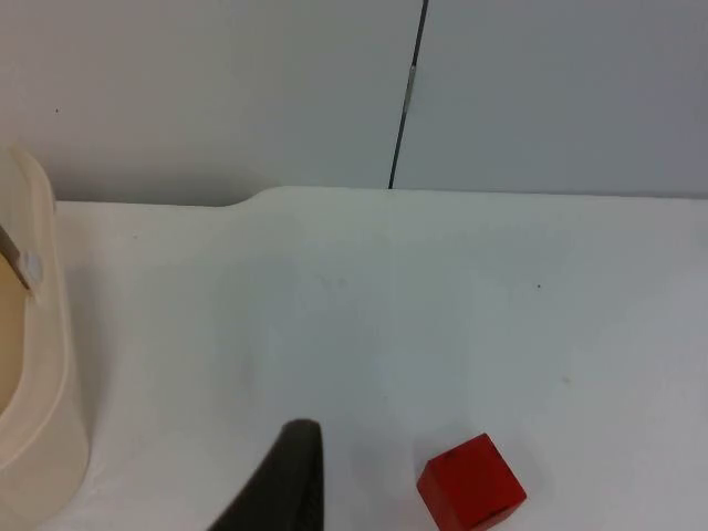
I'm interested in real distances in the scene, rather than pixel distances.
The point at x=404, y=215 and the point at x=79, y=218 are 30.3 cm apart.
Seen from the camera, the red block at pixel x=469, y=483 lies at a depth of 45.1 cm.
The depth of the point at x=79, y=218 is 62.1 cm.
